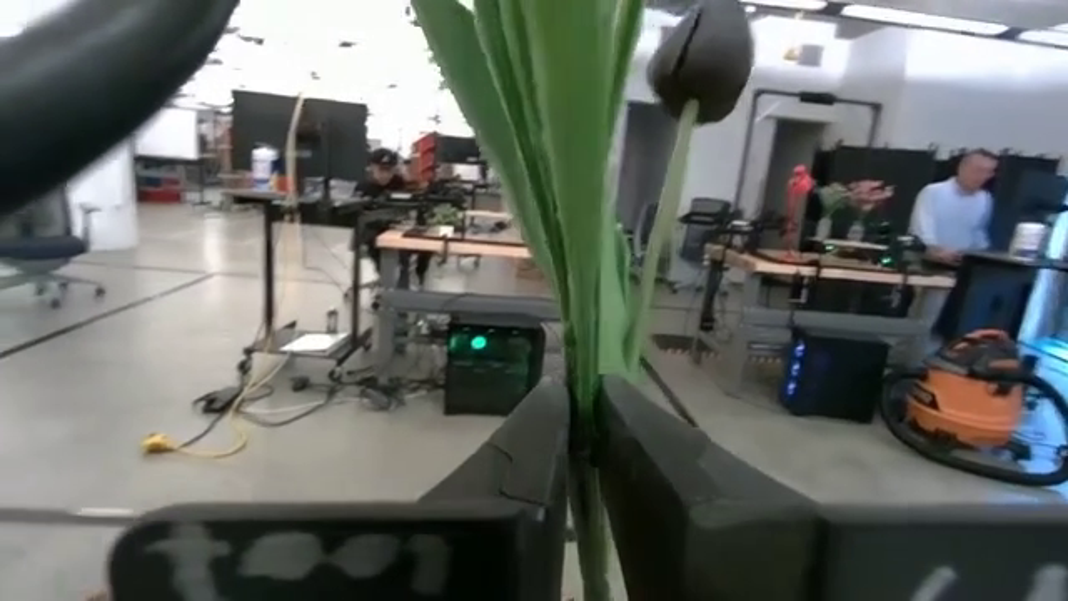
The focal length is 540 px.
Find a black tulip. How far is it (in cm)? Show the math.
Location: (703, 59)
Edge pixels: (665, 38), (747, 79)
Size in pixels = sqrt((747 - 665)^2 + (79 - 38)^2) = 92 px
Actual size ≈ 3.0 cm
Distance = focal length * actual size / size in pixels = 540 * 3.0 / 92 = 17.6 cm
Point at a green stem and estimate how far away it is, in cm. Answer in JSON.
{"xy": [688, 119], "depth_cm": 18.2}
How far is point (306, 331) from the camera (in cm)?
327.1
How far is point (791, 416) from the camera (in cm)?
309.6
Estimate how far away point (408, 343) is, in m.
3.09
